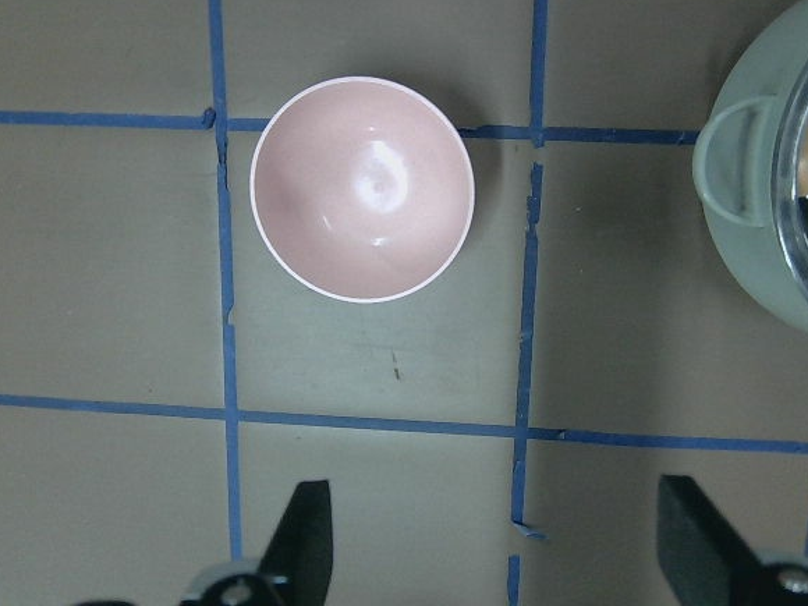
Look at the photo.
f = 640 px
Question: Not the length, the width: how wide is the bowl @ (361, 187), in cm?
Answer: It's about 14.9cm across.

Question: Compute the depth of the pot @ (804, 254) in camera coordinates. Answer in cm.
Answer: 35.4cm, roughly.

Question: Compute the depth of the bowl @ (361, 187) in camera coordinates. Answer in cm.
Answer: Depth: 48.6cm.

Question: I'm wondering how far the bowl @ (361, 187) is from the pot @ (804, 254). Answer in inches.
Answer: Estimated: 11.7in.

